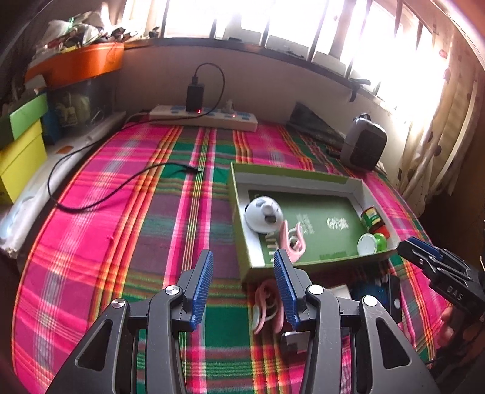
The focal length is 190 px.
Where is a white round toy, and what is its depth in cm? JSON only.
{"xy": [263, 215], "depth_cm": 20.4}
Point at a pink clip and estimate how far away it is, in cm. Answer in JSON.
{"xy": [295, 252], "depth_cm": 17.9}
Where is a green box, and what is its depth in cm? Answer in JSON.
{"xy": [322, 195], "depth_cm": 28.9}
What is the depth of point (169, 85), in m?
0.407
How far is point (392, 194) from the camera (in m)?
0.394
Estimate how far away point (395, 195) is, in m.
0.399
